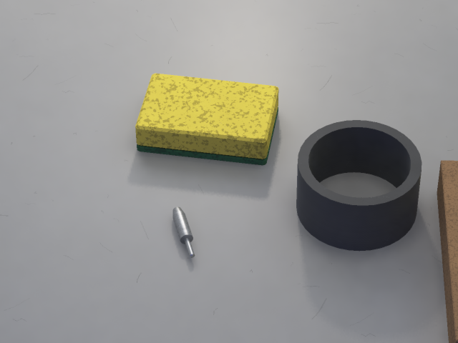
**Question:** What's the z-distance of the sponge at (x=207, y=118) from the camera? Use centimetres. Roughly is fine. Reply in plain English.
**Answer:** About 120 centimeters from the camera.

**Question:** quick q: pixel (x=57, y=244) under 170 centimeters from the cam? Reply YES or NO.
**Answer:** YES

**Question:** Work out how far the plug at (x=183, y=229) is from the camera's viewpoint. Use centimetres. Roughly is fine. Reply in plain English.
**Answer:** The plug at (x=183, y=229) sits about 114 centimeters away.

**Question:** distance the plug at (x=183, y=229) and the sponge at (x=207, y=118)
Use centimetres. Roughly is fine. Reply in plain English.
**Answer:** Roughly 11 centimeters in a straight line.

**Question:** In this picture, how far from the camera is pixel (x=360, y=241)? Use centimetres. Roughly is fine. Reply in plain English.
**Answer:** The depth is 113 centimeters.

